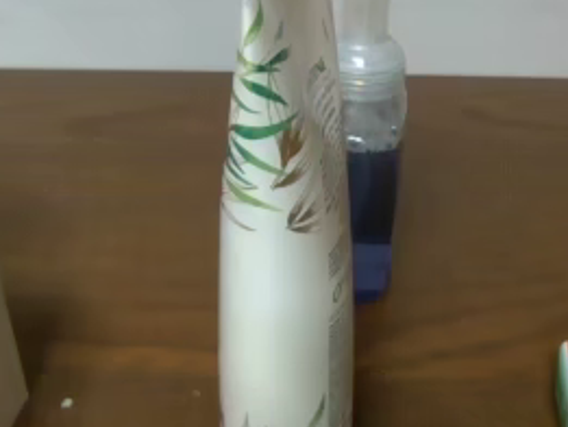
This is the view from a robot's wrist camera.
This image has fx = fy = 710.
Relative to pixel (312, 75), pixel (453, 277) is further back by 202 millimetres.
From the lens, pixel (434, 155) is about 497 millimetres away.
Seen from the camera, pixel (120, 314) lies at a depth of 360 millimetres.
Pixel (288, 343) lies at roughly 222 millimetres from the camera.
